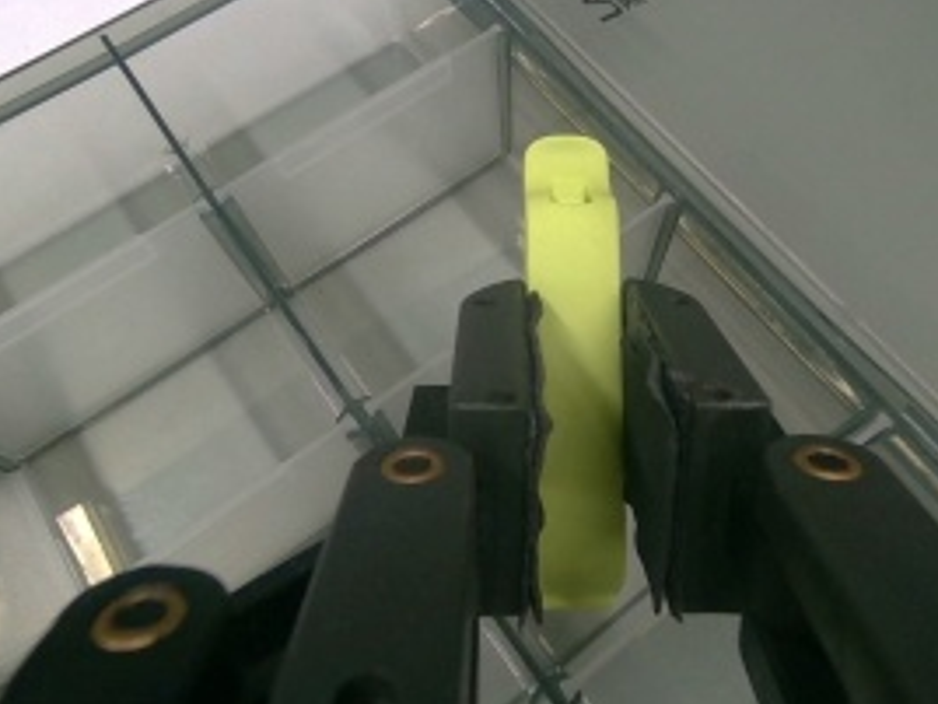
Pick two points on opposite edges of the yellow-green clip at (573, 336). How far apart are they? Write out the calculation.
Physical span ≈ 5.7 cm
Endpoints: (569, 134), (580, 610)
Span in the image = sqrt((580 - 569)^2 + (610 - 134)^2) = 476 px
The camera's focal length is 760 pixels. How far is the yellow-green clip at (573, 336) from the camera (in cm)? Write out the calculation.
Distance = focal length * physical span / span in the image = 760 * 5.7 / 476 = 9.1 cm
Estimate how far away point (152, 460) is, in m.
0.154
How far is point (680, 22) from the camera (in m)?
0.187
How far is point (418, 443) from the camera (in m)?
0.071
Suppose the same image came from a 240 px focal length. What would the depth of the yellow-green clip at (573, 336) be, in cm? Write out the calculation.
Distance = focal length * physical span / span in the image = 240 * 5.7 / 476 = 2.9 cm
